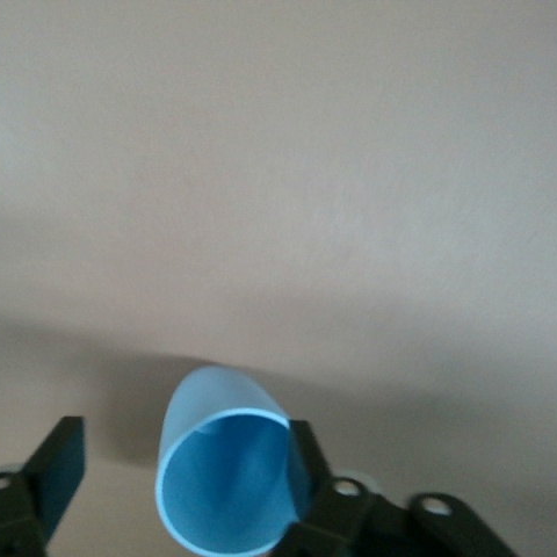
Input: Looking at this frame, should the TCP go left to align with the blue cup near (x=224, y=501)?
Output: nope
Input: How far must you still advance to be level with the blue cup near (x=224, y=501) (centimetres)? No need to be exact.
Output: 9 cm more.
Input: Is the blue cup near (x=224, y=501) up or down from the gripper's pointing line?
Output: It's down in the gripper's frame.
